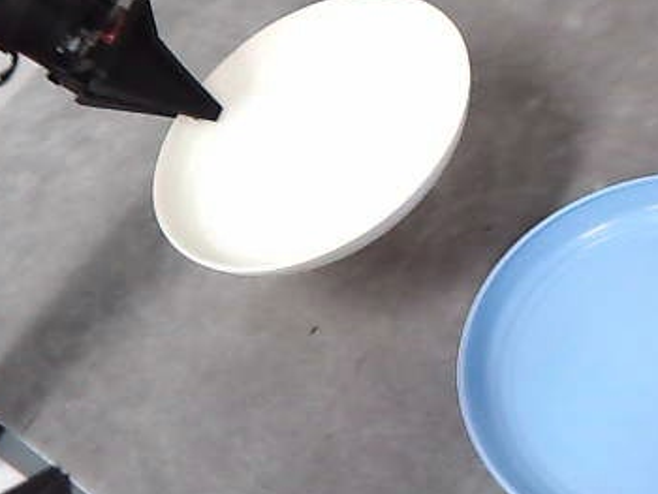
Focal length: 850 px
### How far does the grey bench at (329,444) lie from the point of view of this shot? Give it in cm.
Maybe 46.1 centimeters.

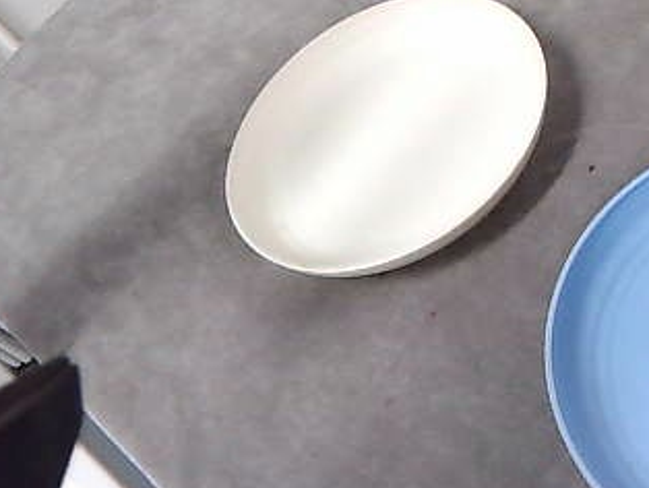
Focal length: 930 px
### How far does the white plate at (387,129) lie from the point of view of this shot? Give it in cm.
Maybe 54.5 centimeters.

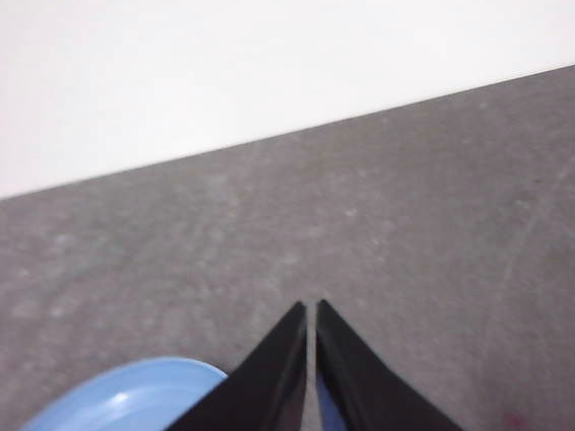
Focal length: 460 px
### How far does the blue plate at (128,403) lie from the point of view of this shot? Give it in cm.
Maybe 35.0 centimeters.

